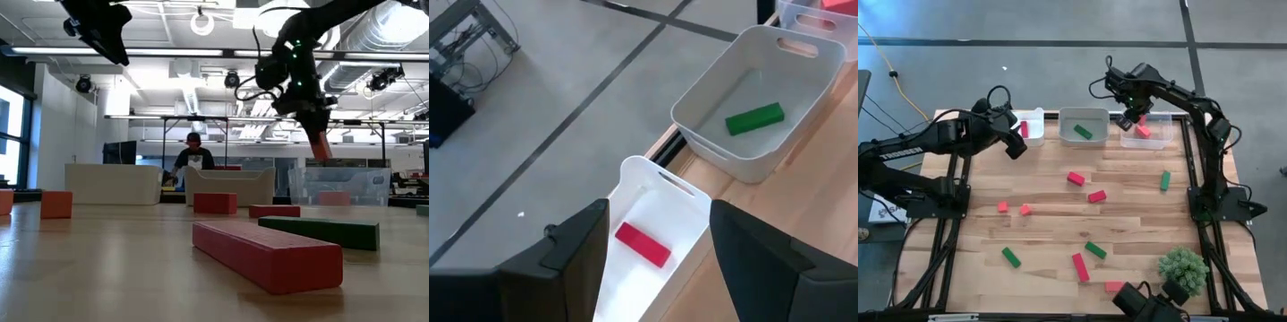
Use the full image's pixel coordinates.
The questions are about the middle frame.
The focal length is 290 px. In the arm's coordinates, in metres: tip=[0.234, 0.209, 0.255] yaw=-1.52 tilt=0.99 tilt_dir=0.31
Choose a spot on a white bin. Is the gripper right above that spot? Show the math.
White bin: pixel (657, 201)
Going straight down, the gripper lands at: (738, 307)
Error right in the picture ≈ -0.085 m
Error up in the picture ≈ 0.140 m
Picture right, in the arm's axes = (cos(yaw), sin(yaw)) = (cos(-1.52), sin(-1.52)) = (0.051, -0.999)
Picture up, in the arm's axes = (-sin(yaw), cos(yaw)) = (0.999, 0.051)
Move = error right × picture right + error up × picture up = -0.085 × (0.051, -0.999) + 0.140 × (0.999, 0.051) = (0.136, 0.092) m
New position = tip + move = (0.234, 0.209) + (0.136, 0.092) = (0.370, 0.301) m
Length of the move = √(0.136² + 0.092²) = 0.164 m
Lined up (within 0.02 m)? 0.164 ≥ 0.02, so no
